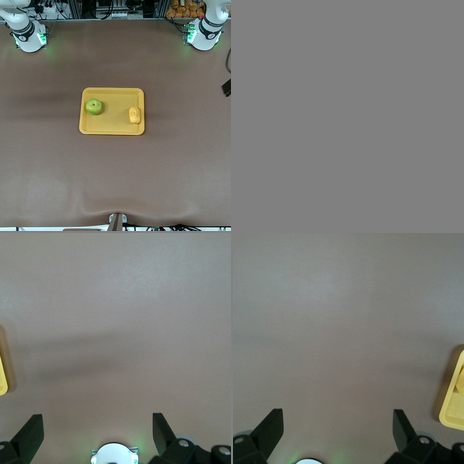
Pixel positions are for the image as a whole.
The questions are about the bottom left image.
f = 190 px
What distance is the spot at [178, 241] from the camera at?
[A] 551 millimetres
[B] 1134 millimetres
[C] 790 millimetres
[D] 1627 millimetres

A

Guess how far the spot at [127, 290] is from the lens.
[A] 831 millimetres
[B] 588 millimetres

B

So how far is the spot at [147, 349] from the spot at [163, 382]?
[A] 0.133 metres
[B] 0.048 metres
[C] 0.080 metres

A

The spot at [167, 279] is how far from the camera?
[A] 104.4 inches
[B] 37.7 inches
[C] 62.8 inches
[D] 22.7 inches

D

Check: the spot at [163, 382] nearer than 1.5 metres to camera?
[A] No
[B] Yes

B

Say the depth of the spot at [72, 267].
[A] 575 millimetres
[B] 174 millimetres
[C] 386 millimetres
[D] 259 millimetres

A

